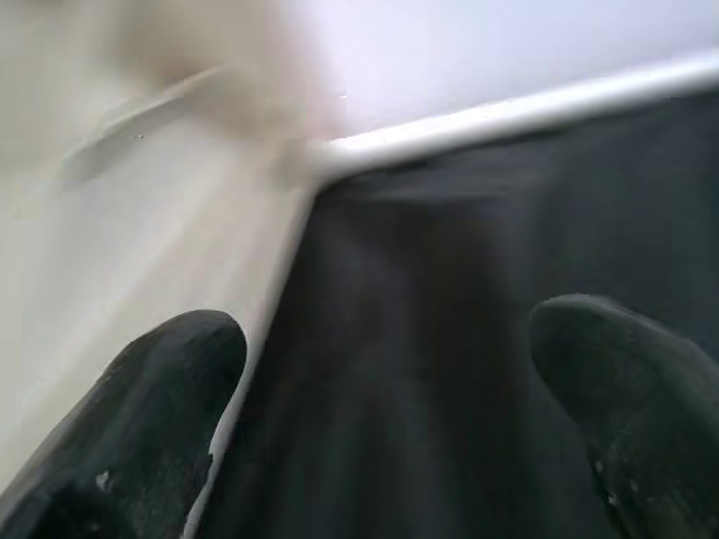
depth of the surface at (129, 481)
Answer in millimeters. 61 mm
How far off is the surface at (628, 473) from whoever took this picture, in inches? 2.9 in
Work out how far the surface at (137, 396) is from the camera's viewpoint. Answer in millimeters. 67 mm
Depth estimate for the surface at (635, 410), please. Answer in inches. 2.9 in
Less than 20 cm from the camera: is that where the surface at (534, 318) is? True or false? true
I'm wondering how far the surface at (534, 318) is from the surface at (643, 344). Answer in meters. 0.027 m
